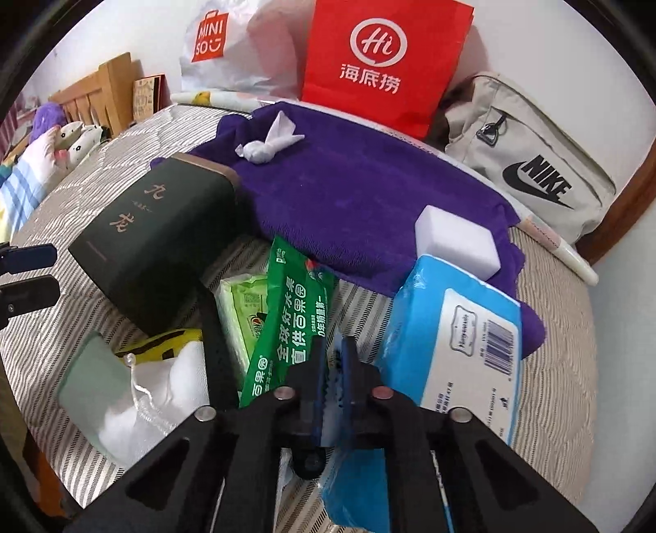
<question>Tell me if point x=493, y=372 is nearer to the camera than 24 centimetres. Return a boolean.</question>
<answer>true</answer>
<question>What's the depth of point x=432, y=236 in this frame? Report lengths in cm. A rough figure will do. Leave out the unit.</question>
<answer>20</answer>
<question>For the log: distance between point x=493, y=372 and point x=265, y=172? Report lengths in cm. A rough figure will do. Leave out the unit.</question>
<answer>26</answer>
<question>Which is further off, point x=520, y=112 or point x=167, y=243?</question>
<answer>point x=520, y=112</answer>
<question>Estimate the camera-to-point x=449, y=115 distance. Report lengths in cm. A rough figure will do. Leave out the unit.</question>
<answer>31</answer>
